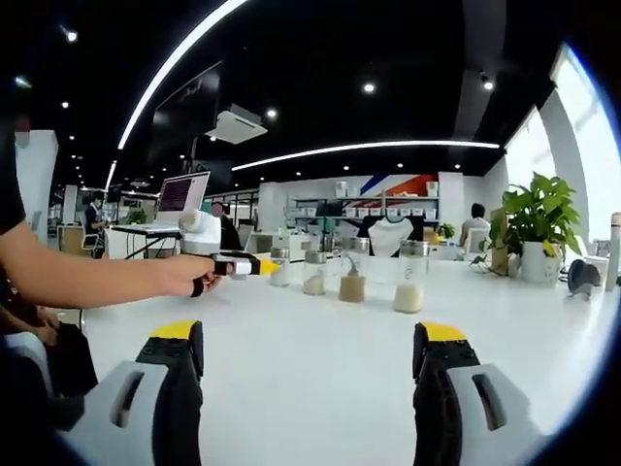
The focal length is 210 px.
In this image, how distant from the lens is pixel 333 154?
16.333 ft

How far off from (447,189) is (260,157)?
4.79m

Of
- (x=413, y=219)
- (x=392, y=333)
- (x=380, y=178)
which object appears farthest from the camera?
(x=380, y=178)

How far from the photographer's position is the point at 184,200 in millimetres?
764

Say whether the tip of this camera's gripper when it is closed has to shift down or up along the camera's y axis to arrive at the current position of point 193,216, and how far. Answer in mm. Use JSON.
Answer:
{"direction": "up", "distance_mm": 79}

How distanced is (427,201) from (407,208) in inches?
22.11

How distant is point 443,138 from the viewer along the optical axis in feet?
10.41

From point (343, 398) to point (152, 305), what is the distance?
0.31 meters

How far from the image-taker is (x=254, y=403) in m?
0.11

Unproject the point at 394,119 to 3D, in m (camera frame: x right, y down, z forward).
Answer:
(1.530, -2.017, 3.033)

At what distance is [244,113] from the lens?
8.762 feet

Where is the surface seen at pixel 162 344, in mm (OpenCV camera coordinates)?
(-71, 54, 69)

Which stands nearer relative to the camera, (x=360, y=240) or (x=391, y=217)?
(x=360, y=240)

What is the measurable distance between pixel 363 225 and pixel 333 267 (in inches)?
27.55

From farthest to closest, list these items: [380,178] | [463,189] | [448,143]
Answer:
[380,178] > [463,189] > [448,143]

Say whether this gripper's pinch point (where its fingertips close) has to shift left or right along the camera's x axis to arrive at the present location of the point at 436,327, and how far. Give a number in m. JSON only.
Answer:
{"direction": "right", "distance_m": 0.061}

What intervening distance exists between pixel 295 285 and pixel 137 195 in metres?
6.56

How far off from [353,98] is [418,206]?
10.090 ft

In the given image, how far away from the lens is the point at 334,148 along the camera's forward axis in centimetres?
378.9

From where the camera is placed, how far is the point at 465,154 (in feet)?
11.69

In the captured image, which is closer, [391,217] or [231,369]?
[231,369]

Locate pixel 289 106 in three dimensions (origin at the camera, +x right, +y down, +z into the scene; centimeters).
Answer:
(-32.2, -212.9, 297.5)

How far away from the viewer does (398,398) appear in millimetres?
113

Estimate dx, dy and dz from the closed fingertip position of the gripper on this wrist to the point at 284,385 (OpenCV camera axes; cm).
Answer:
(-3.2, 7.4, 1.0)

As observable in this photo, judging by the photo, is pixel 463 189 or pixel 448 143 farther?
pixel 463 189

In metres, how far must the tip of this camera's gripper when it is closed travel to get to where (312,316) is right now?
0.18

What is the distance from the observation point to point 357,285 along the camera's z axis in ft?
1.20
